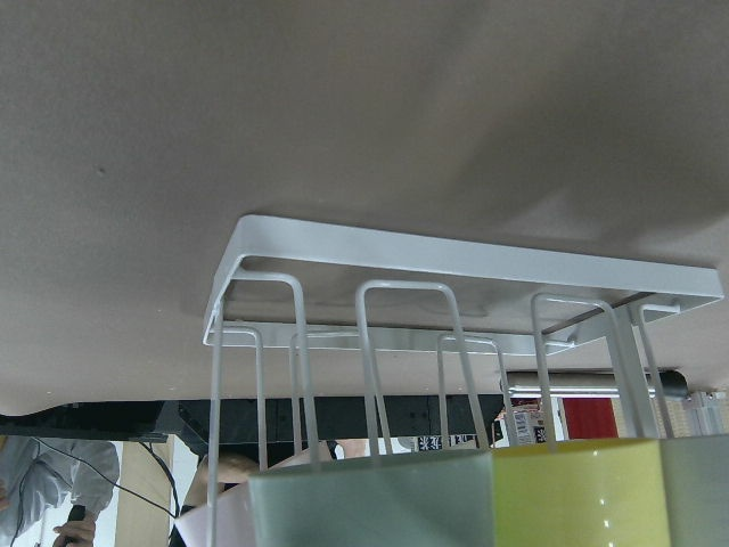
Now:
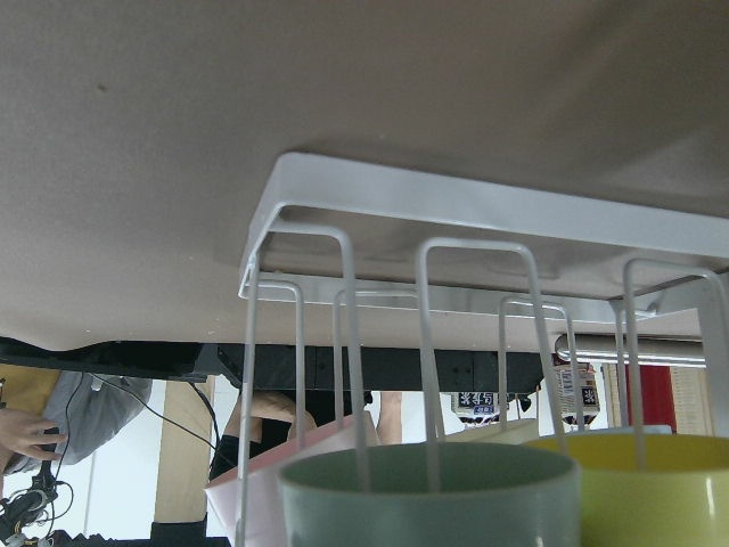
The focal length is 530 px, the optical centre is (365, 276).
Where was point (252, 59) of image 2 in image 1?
[219, 148]
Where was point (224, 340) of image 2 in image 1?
[186, 396]
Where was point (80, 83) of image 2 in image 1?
[85, 167]
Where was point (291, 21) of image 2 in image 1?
[248, 123]
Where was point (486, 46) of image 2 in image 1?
[389, 137]
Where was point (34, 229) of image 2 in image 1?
[19, 287]
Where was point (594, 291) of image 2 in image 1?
[519, 326]
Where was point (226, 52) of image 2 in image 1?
[200, 144]
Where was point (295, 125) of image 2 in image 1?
[252, 194]
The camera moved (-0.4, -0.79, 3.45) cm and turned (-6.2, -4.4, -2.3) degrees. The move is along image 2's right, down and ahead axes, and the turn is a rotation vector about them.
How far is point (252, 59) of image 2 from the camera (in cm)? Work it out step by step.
Same point in image 1: (219, 148)
Lens distortion: small
Corrected for the turn = (219, 148) rotated by (6.2, 4.4, 2.3) degrees = (264, 83)
Disparity in y = 83 - 59 = 24 px
Pixels from centre = 83 - 276 = -193 px
Depth = (focal length * move down - pixels from centre * move ahead) / disparity = (530 * (-0.79) - (-193) * 3.45) / 24 = (-418.7 - (-665.85)) / 24 = 247.15 / 24 = 10.3 cm
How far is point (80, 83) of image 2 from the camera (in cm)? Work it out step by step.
Same point in image 1: (85, 167)
Lens distortion: small
Corrected for the turn = (85, 167) rotated by (6.2, 4.4, 2.3) degrees = (134, 100)
Disparity in x = 134 - 80 = 54 px
Pixels from centre = 134 - 365 = -231 px
Depth = (focal length * move right - pixels from centre * move ahead) / disparity = (530 * (-0.4) - (-231) * 3.45) / 54 = (-212 - (-796.95)) / 54 = 584.95 / 54 = 10.8 cm
